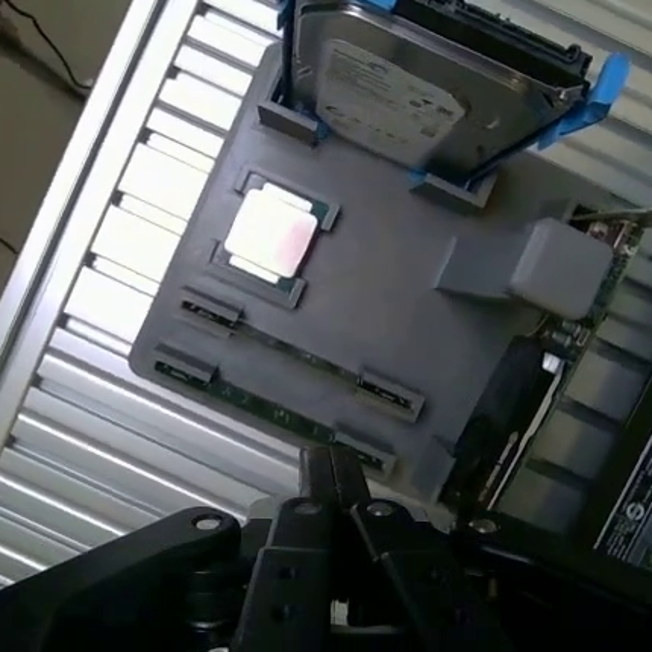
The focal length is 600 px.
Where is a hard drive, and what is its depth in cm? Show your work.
Position in the image: (435, 84)
Endpoints: (293, 14), (540, 130)
Apparent span = √((540 - 293)² + (130 - 14)²) = 273 px
Actual span ≈ 9.9 cm
Depth = focal length × actual span / apparent span = 600 × 9.9 / 273 = 21.8 cm
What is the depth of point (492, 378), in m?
0.32
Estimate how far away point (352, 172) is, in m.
0.34
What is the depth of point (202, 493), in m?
0.35
